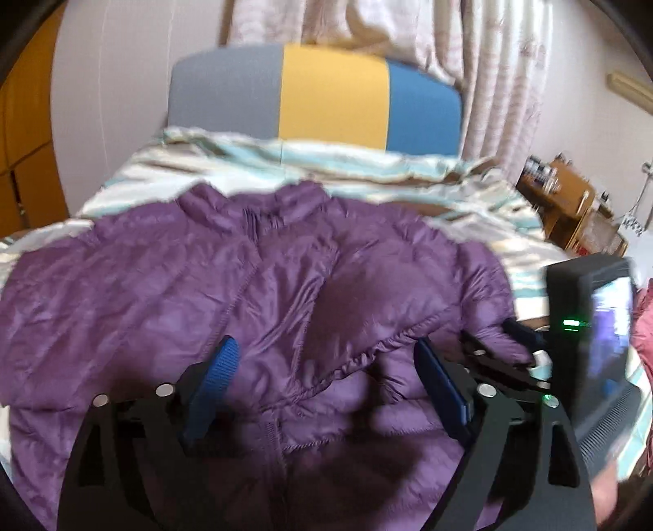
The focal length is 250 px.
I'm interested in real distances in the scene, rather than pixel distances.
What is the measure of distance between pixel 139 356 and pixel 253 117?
767 mm

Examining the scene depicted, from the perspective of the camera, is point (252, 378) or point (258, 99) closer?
point (252, 378)

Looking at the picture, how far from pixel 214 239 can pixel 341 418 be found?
0.189m

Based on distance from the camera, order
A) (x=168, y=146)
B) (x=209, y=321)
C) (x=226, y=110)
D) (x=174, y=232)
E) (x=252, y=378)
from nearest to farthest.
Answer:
1. (x=252, y=378)
2. (x=209, y=321)
3. (x=174, y=232)
4. (x=168, y=146)
5. (x=226, y=110)

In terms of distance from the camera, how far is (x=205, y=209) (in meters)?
0.242

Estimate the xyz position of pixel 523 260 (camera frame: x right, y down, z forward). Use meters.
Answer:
(0.306, -0.019, 0.306)

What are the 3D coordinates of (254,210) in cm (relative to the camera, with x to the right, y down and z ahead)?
(-7.9, -6.8, 26.3)

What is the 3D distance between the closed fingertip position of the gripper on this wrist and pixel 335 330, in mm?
31

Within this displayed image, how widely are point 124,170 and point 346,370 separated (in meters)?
0.631

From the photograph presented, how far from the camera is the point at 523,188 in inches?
45.80

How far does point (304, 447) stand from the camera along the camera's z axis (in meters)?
0.112

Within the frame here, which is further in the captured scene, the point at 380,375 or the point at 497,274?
the point at 497,274

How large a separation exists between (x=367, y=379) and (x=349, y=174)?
0.701 metres

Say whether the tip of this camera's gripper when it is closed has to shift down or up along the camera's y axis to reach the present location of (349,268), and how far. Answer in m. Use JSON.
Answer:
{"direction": "up", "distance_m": 0.039}

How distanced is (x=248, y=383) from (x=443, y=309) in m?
0.163

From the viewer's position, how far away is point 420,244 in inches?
10.23

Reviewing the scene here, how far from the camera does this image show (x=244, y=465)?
0.098m

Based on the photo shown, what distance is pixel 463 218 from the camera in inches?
13.83

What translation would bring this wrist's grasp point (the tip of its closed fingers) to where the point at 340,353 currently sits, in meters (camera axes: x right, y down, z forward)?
(0.008, 0.014, 0.016)

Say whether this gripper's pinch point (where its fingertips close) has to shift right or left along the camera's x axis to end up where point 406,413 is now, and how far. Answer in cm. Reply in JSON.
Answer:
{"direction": "right", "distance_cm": 4.8}

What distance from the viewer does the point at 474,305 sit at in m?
0.212

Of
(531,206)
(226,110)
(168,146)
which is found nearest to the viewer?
(168,146)

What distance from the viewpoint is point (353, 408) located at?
0.132 metres

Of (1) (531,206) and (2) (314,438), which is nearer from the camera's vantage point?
(2) (314,438)

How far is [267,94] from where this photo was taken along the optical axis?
0.633 m

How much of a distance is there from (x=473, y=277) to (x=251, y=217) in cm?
24.4

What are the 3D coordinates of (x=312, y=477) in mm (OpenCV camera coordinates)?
(-8, 104, 98)
